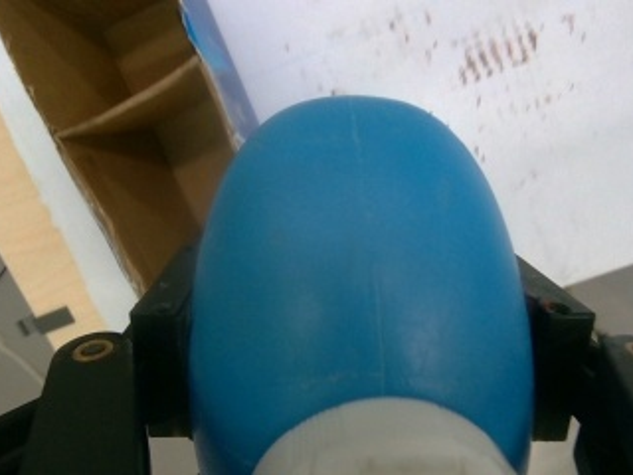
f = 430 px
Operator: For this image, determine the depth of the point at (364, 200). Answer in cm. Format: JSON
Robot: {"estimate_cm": 7.3}
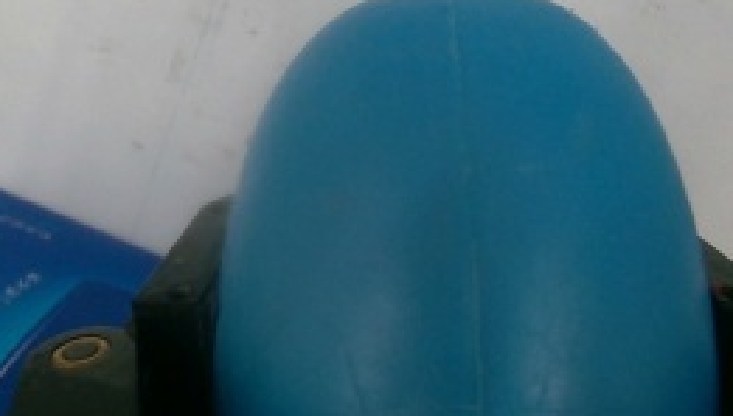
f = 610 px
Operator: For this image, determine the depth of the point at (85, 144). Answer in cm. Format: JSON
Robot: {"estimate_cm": 30.5}
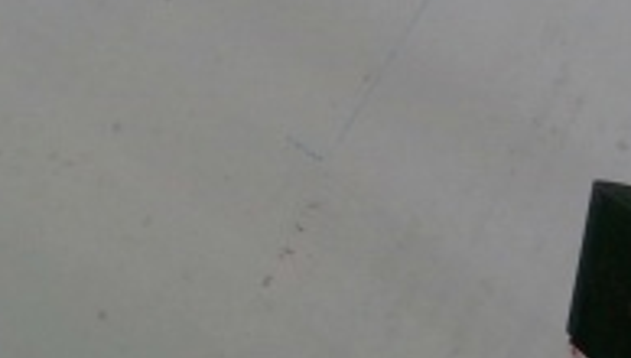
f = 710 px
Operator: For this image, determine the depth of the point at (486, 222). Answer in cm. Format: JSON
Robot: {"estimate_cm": 24.2}
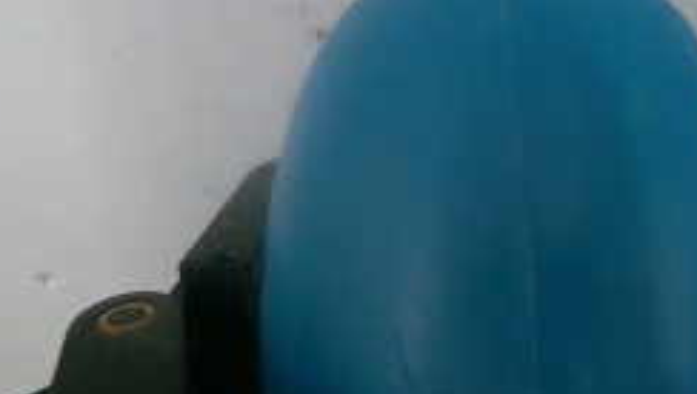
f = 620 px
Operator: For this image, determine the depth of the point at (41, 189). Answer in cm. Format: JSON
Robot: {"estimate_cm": 24.7}
